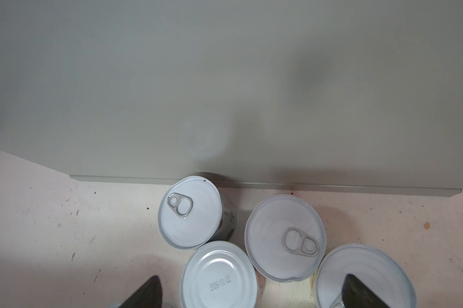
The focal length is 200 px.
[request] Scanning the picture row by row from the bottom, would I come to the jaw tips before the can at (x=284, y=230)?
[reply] Yes.
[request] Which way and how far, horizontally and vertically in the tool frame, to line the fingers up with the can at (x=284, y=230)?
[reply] It's 3.6 cm right and 4.4 cm down.
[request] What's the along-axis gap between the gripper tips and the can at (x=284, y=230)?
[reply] The can at (x=284, y=230): 8.4 cm.
